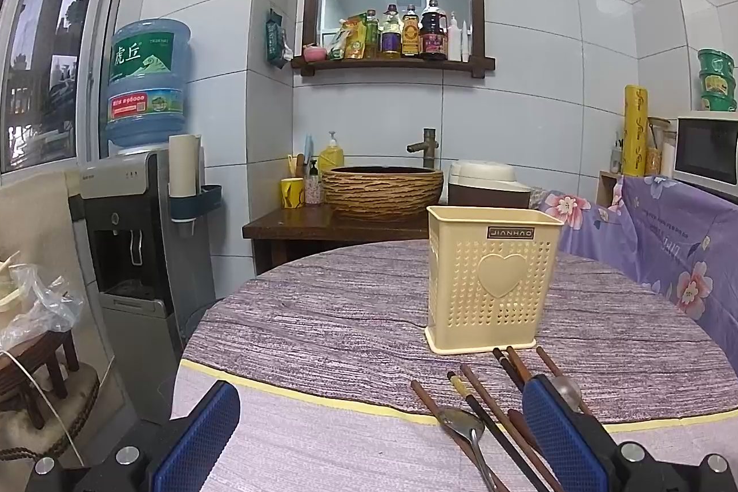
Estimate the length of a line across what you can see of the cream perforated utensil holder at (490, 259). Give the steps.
True span ≈ 16.3 cm
Opposite edges: (492, 347), (495, 208)
Apparent span = sqrt((495 - 492)^2 + (347 - 208)^2) = 139 px
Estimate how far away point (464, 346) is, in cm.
38.6
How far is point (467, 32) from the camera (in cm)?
106.4
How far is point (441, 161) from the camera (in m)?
1.297
